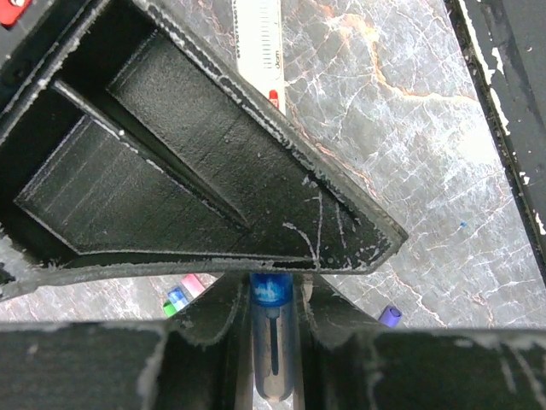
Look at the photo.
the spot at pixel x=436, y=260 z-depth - 26.1 cm
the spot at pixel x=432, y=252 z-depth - 26.0 cm
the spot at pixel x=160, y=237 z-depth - 8.6 cm
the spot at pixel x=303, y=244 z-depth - 8.6 cm
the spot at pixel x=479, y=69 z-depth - 21.8 cm
